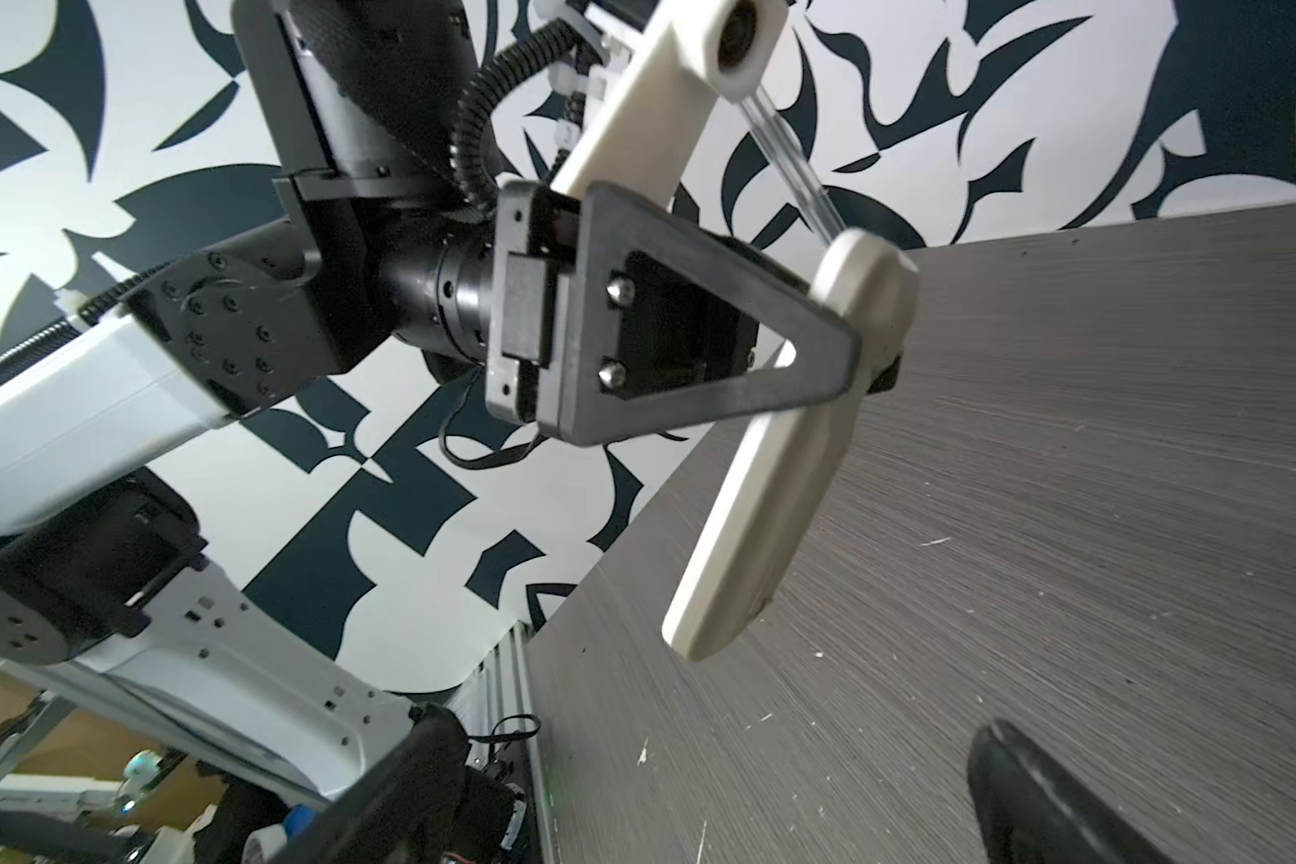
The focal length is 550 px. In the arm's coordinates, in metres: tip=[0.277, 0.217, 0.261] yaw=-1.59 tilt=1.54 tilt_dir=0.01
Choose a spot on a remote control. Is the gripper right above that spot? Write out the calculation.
Remote control: at (775, 490)
Going straight down, the gripper lands: below the image
Error right in the image ≈ 0.015 m
Error up in the image ≈ 0.070 m
Image right, in the arm's axes = (cos(yaw), sin(yaw)) = (cos(-1.59), sin(-1.59)) = (-0.019, -1.000)
Image up, in the arm's axes = (-sin(yaw), cos(yaw)) = (1.000, -0.019)
Move = error right × image right + error up × image up = 0.015 × (-0.019, -1.000) + 0.070 × (1.000, -0.019) = (0.070, -0.016) m
Goal = tip + move = (0.277, 0.217) + (0.070, -0.016) = (0.347, 0.201) m
Length of the move = √(0.070² + (-0.016)²) = 0.072 m
Lined up (within 0.02 m)? 0.072 ≥ 0.02, so no
